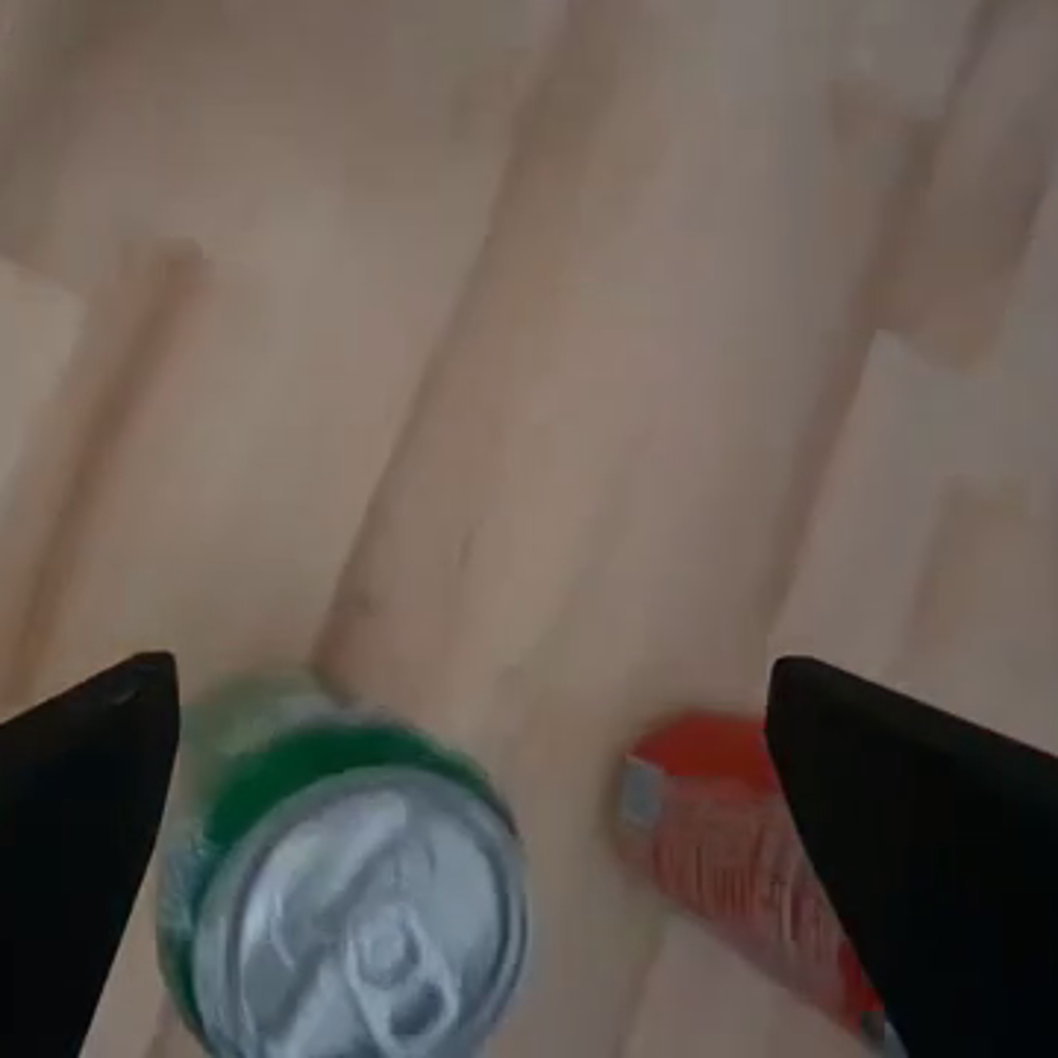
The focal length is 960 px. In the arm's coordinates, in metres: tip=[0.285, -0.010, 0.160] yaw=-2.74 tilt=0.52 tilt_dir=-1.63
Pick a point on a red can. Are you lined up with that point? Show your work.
Red can: at (706, 833)
Going straight down, the gripper lands at: (290, 666)
Offset right in the image ≈ 0.100 m
Offset up in the image ≈ -0.041 m
Image right, in the arm's axes = (cos(yaw), sin(yaw)) = (cos(-2.74), sin(-2.74)) = (-0.920, -0.391)
Image up, in the arm's axes = (-sin(yaw), cos(yaw)) = (0.391, -0.920)
Move = offset right × image right + offset up × image up = 0.100 × (-0.920, -0.391) + (-0.041) × (0.391, -0.920) = (-0.108, -0.001) m
New position = tip + move = (0.285, -0.010) + (-0.108, -0.001) = (0.177, -0.011) m
Distance to move = √((-0.108)² + (-0.001)²) = 0.108 m
Lined up (within 0.02 m)? 0.108 ≥ 0.02, so no
